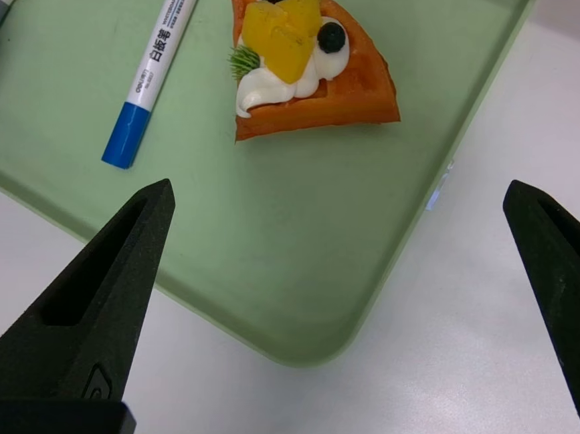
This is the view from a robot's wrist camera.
What's the 3D distance the waffle located at 316,71 to the marker located at 162,44?
A. 104 millimeters
B. 25 millimeters
C. 13 millimeters
D. 51 millimeters
A
What's the z-distance of the marker located at 162,44 from the camera?
A. 821 millimeters
B. 456 millimeters
C. 141 millimeters
D. 253 millimeters
D
Which one is deeper in the image, the spot at pixel 221,91 or the waffle located at 316,71?
A. the waffle located at 316,71
B. the spot at pixel 221,91
B
Please give distance of the spot at pixel 120,139 from the spot at pixel 553,119.
A. 451 millimeters
B. 240 millimeters
B
Compute the depth difference, the spot at pixel 120,139 minus the spot at pixel 243,94.
A. 44 millimeters
B. 70 millimeters
A
What depth does the camera see the spot at pixel 103,43 at?
A. 540 millimeters
B. 143 millimeters
C. 278 millimeters
C
Please tell me the depth of the spot at pixel 553,119 as seen from the camera.
A. 222 millimeters
B. 415 millimeters
A
